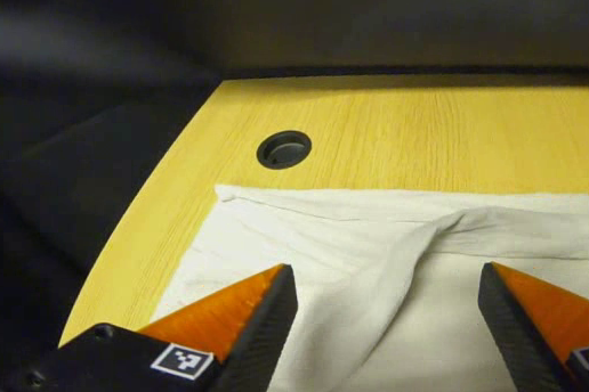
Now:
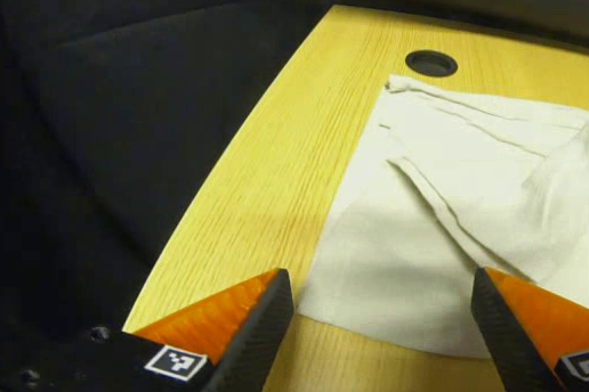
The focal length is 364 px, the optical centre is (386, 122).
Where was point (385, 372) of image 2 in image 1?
hidden
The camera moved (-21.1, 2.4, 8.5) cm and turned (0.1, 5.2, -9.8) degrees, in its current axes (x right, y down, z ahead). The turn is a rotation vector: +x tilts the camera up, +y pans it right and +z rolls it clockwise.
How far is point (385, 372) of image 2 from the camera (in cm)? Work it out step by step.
Same point in image 1: hidden, so can't triangulate
Depth ≈ 12.8 cm
